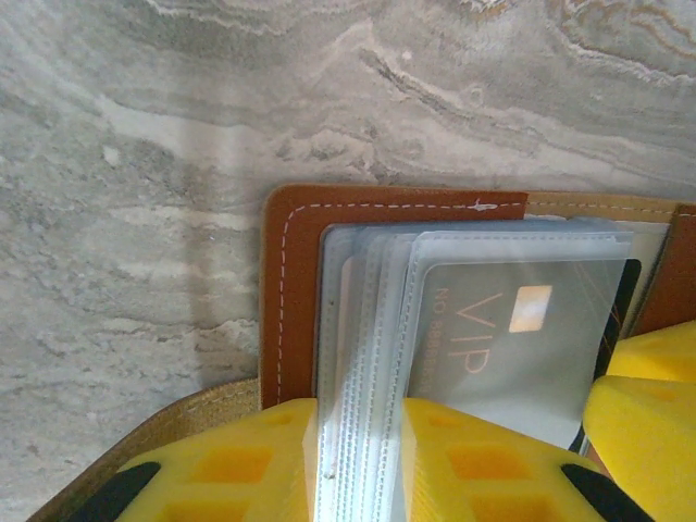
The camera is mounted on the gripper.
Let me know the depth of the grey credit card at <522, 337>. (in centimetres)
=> 9.2 centimetres
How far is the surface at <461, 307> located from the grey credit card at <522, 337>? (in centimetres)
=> 1.8 centimetres
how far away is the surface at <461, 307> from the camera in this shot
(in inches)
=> 3.3 inches
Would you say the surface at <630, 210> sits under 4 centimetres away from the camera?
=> No
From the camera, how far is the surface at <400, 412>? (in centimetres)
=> 8.9 centimetres
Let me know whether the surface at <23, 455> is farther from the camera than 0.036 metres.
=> Yes
